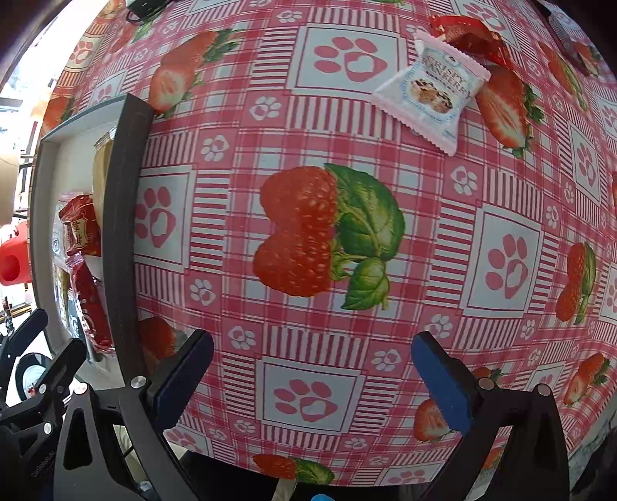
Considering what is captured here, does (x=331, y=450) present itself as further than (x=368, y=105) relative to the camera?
Yes

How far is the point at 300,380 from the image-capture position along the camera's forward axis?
18.8 centimetres

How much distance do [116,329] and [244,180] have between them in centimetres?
18.4

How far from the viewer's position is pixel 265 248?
0.559 feet

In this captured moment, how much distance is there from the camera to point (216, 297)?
7.17 inches

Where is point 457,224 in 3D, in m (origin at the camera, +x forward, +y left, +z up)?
(0.152, -0.109, 0.029)

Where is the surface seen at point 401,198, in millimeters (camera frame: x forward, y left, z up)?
(155, -63, 45)

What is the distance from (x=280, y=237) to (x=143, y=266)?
0.470ft

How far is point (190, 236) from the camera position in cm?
17.6

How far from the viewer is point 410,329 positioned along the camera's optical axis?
0.559ft

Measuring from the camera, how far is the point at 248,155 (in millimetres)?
160

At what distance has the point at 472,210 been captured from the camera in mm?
149

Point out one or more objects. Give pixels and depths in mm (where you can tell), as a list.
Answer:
- red packet (467, 37)
- loose cranberry packet (431, 90): 117 mm
- box (123, 215): 163 mm

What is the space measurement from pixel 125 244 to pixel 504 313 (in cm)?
35.2

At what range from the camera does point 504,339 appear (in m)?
0.161
